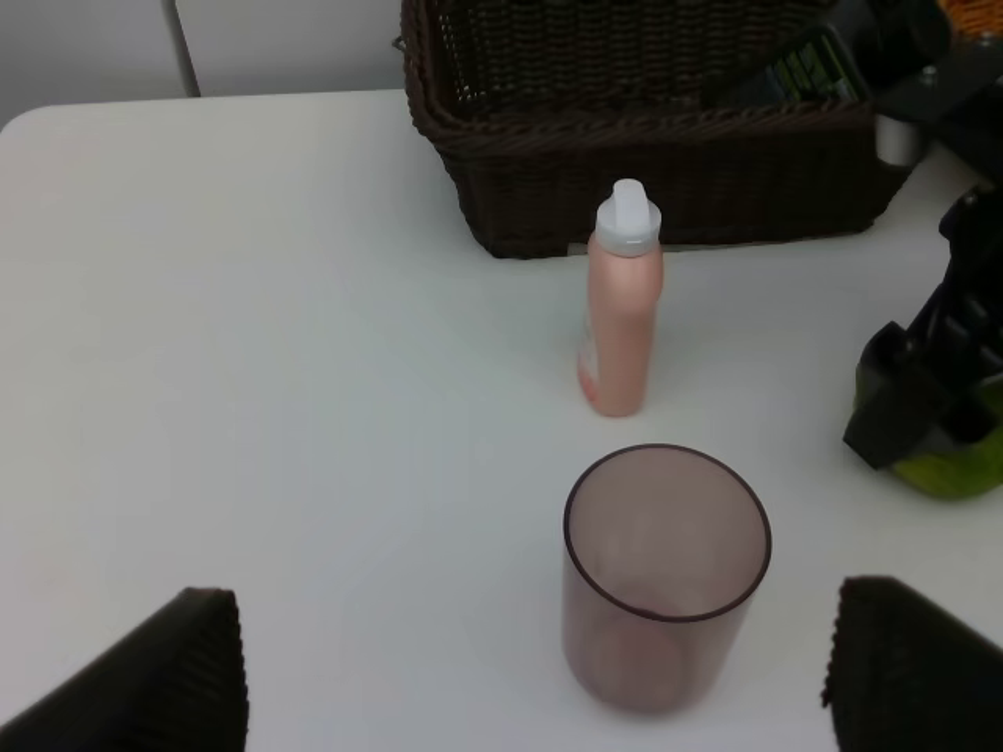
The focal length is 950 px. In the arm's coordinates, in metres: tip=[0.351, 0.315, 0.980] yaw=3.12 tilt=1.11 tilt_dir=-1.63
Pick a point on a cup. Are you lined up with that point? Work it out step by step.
Cup: at (666, 531)
Going straight down, the gripper lands: below the image
Offset right in the image ≈ 0.074 m
Offset up in the image ≈ 0.138 m
Image right, in the arm's axes = (cos(yaw), sin(yaw)) = (cos(3.12), sin(3.12)) = (-1.000, 0.022)
Image up, in the arm's axes = (-sin(yaw), cos(yaw)) = (-0.022, -1.000)
Move = offset right · image right + offset up · image up = 0.074 · (-1.000, 0.022) + 0.138 · (-0.022, -1.000) = (-0.077, -0.136) m
Goal = tip + move = (0.351, 0.315) + (-0.077, -0.136) = (0.274, 0.179) m
Length of the move = √((-0.077)² + (-0.136)²) = 0.156 m
Lined up (within 0.02 m)? 0.156 ≥ 0.02, so no
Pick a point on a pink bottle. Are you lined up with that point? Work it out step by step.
Pink bottle: at (624, 251)
Going straight down, the gripper lands: below the image
Offset right in the image ≈ 0.060 m
Offset up in the image ≈ 0.248 m
Image right, in the arm's axes = (cos(yaw), sin(yaw)) = (cos(3.12), sin(3.12)) = (-1.000, 0.022)
Image up, in the arm's axes = (-sin(yaw), cos(yaw)) = (-0.022, -1.000)
Move = offset right · image right + offset up · image up = 0.060 · (-1.000, 0.022) + 0.248 · (-0.022, -1.000) = (-0.065, -0.247) m
Goal = tip + move = (0.351, 0.315) + (-0.065, -0.247) = (0.286, 0.068) m
Length of the move = √((-0.065)² + (-0.247)²) = 0.255 m
Lined up (within 0.02 m)? 0.255 ≥ 0.02, so no
